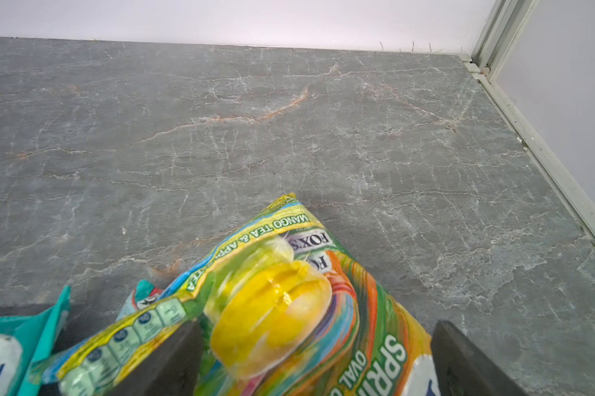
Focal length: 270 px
Question for the scene: gripper goes 3 cm ahead in its facing direction — is the teal-yellow pouch at (293, 296) still beyond it? Write 1 for yes and 0 for no. -> 0
To point the jaws dead-on at the teal-yellow pouch at (293, 296), how much should they move horizontally and vertically in the tool frame? I need it in centimetres. -> left: 1 cm, then up: 0 cm
